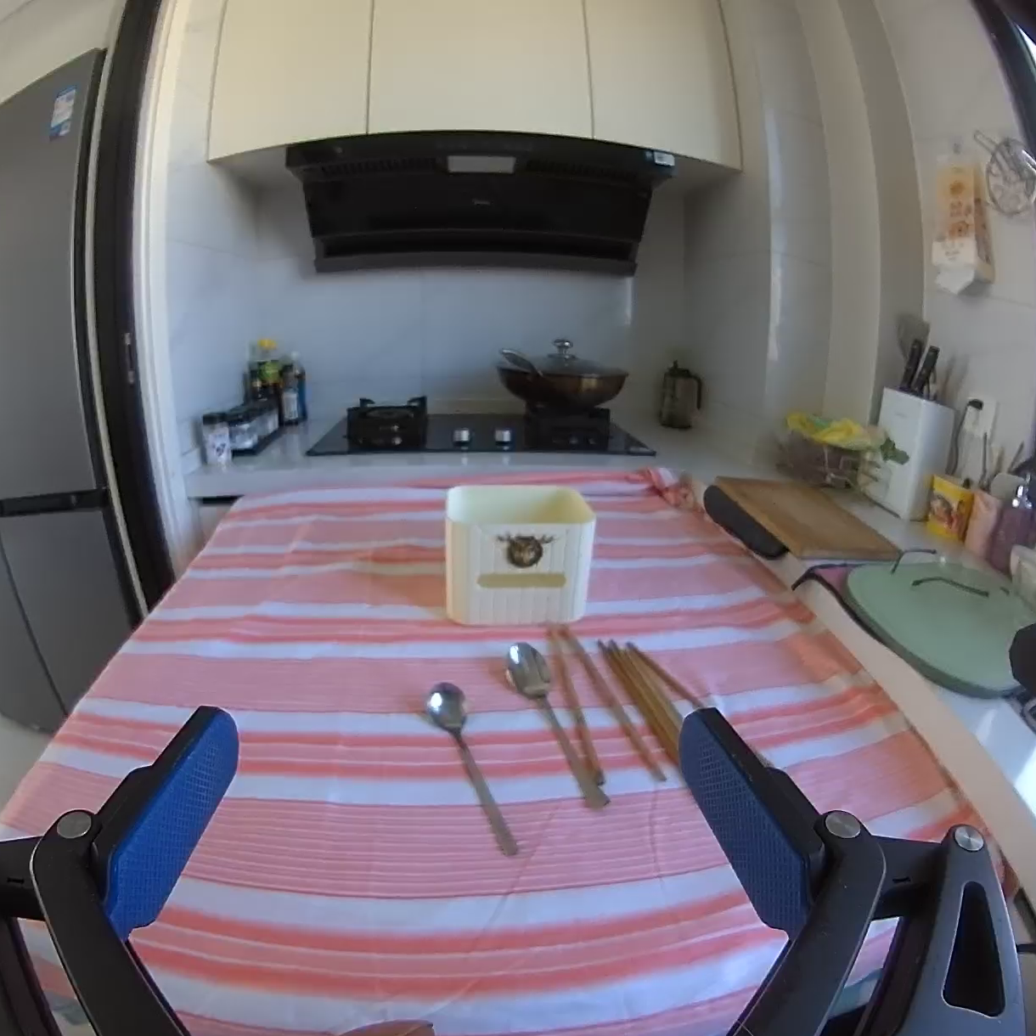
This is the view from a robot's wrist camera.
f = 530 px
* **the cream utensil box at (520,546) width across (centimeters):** 16
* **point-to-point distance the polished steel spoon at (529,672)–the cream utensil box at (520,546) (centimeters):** 13
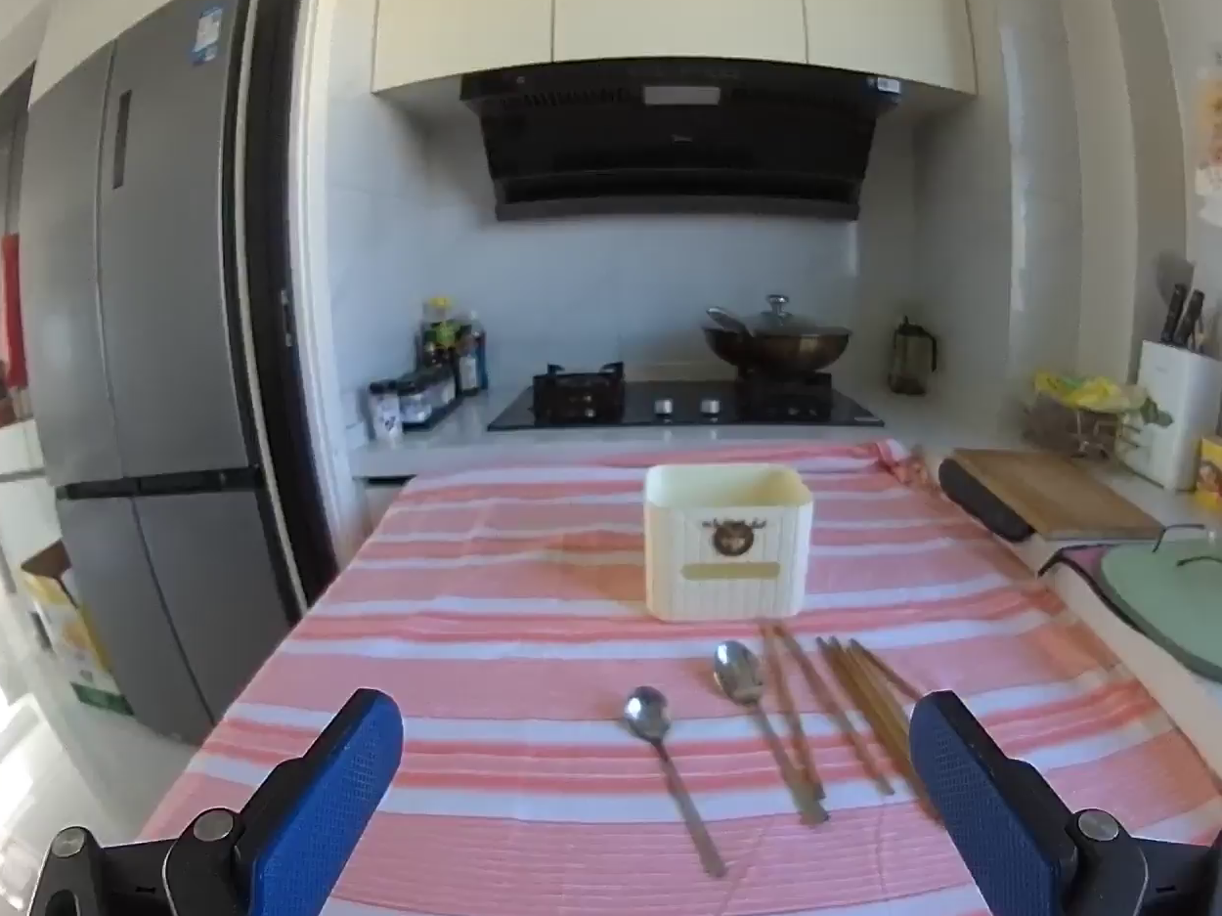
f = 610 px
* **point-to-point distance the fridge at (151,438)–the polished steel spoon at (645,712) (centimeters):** 117
